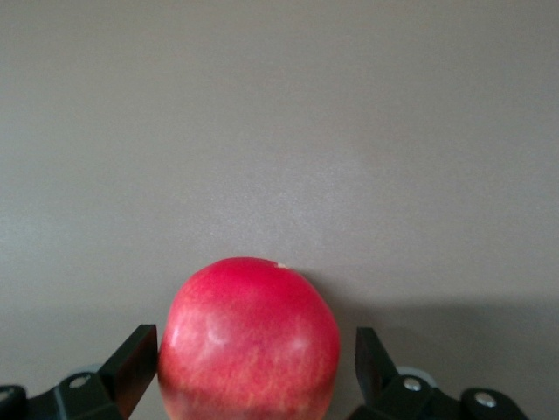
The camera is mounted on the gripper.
Camera-to-fruit at (249, 337) range? (Unit: millimetres) 116
How far is the spot at (85, 61) from where the picture was taken? (Unit: millimetres) 245
the depth at the spot at (313, 159)? (Unit: millimetres) 195
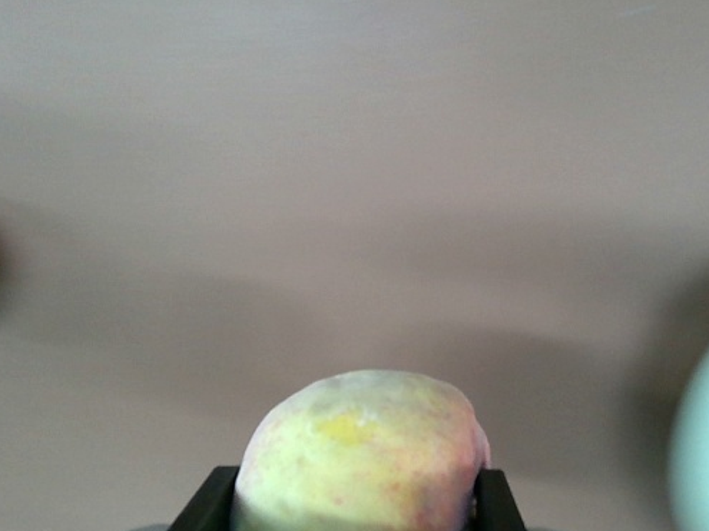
Camera-to-yellowish-green fruit at (360, 498) range? (Unit: millimetres) 118
How far is the spot at (188, 397) from where the picture was taken? (Unit: millimetres) 313
the depth at the spot at (328, 368)? (Unit: millimetres) 293
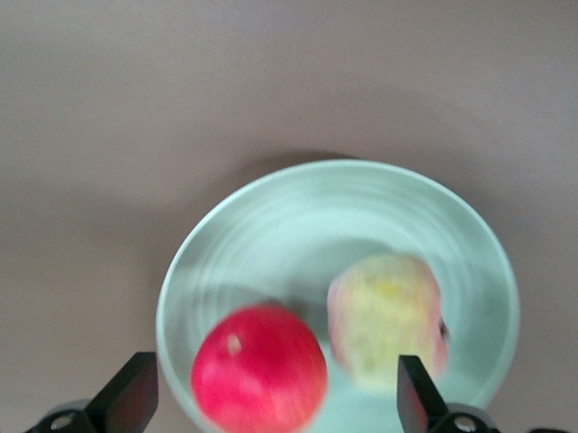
Camera-to-red fruit at (259, 374) range? (Unit: millimetres) 214
How far is the spot at (161, 403) from where the picture was taken? (Unit: millimetres) 300
the depth at the yellowish-green fruit at (387, 321)? (Unit: millimetres) 217
